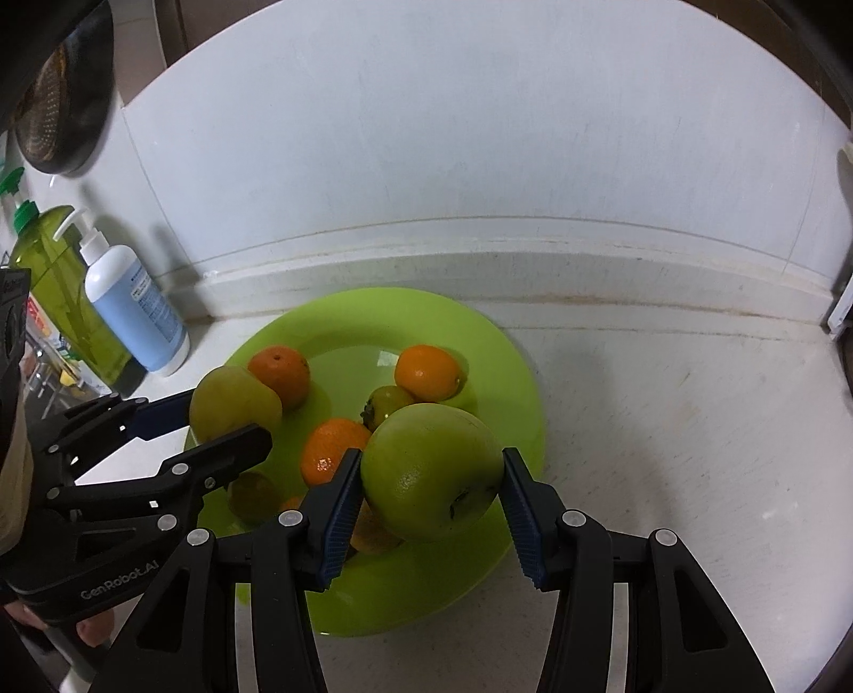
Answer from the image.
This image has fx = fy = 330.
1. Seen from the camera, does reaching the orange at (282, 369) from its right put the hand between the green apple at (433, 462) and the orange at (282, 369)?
yes
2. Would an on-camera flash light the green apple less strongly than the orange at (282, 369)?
no
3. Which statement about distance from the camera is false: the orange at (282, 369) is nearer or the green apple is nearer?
the orange is nearer
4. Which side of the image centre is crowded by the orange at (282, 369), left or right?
left
